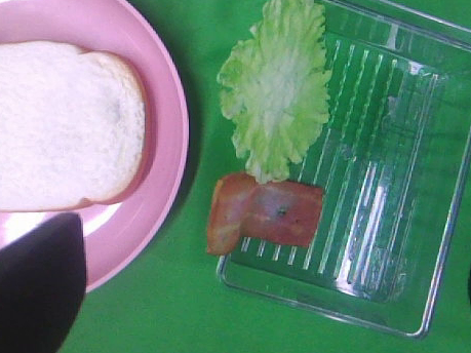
[request] Work out how far the bread at [49, 113] is from the camera's viewpoint. Tell me briefly.
[reply] That's 30.2cm.
[request] Depth estimate for the lettuce at [273, 77], please. Tell me briefly.
[reply] Close to 29.3cm.
[request] Operator question: is the bread at [49, 113] to the gripper's left in this view? Write 1 for yes and 0 for no.
[reply] 1
